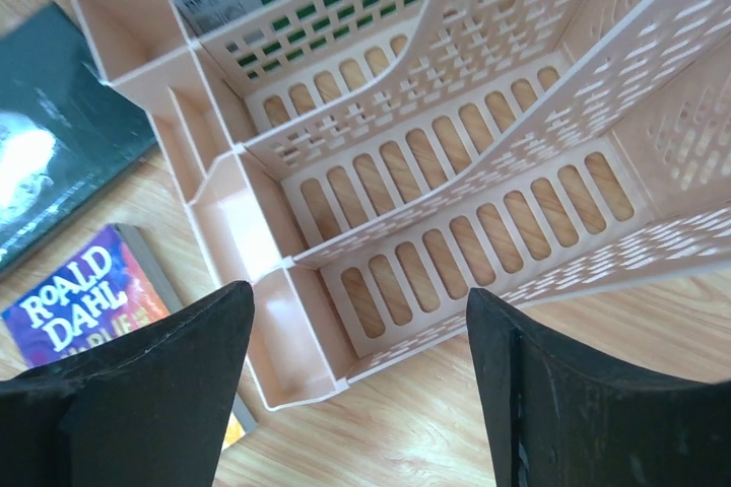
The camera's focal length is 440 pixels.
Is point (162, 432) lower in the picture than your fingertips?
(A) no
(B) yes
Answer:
B
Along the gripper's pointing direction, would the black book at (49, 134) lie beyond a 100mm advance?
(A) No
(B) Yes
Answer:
B
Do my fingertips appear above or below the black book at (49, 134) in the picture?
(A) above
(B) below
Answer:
B
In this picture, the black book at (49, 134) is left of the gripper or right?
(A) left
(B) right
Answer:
A
